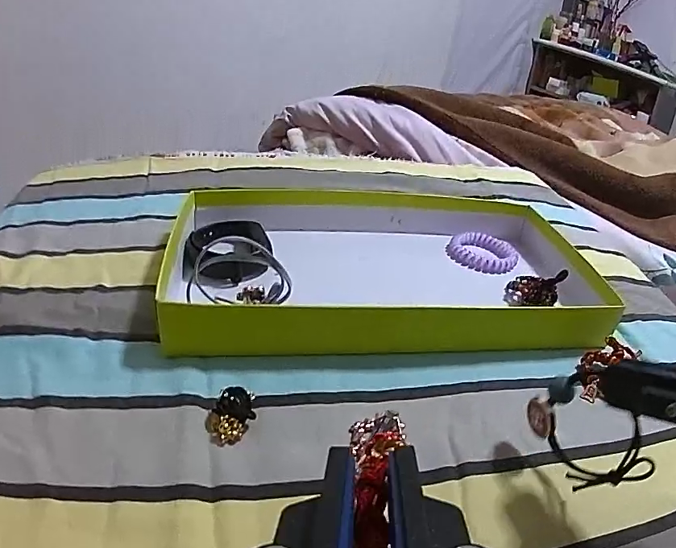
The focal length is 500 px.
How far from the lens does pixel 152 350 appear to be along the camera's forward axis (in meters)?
0.25

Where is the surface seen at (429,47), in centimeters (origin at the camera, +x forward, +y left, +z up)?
(181.3, -34.7, 91.6)

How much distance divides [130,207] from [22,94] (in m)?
0.95

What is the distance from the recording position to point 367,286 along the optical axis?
0.32 m

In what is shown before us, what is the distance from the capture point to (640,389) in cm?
16.0

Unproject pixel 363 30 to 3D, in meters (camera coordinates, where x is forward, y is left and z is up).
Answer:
(1.585, -0.078, 0.855)

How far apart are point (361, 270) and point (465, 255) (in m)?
0.08

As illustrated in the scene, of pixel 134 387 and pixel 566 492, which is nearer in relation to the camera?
pixel 566 492

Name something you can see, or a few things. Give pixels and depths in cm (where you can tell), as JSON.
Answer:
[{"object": "purple coil tie", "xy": [483, 253]}, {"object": "dark beaded clip", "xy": [533, 289], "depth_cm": 31.2}, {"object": "lime-green box", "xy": [376, 335], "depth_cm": 25.8}, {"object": "black band", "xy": [223, 243]}, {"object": "black hair tie", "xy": [598, 460]}, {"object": "red knotted charm", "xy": [370, 500], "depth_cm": 10.1}]

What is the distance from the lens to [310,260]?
0.34m

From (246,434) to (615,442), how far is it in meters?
0.19

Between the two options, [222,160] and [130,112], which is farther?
[130,112]

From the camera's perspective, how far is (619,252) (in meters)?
0.43

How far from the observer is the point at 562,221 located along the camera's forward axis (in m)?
0.46

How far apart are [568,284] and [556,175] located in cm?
47.0

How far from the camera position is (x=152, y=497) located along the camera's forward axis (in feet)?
0.58

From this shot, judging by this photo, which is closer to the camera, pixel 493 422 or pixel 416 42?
pixel 493 422

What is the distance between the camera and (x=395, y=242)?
1.246ft
